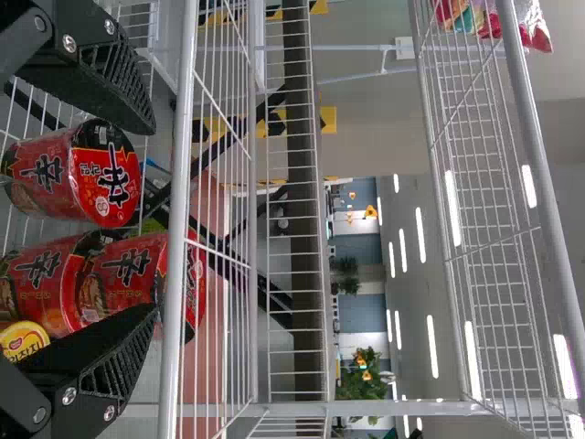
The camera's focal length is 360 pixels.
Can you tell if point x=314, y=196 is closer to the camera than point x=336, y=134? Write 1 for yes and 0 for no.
1
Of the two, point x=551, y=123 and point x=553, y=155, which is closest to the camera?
point x=551, y=123
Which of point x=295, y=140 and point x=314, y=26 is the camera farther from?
point x=314, y=26
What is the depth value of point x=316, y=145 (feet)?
1.8
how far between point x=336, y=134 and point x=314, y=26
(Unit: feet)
1.8
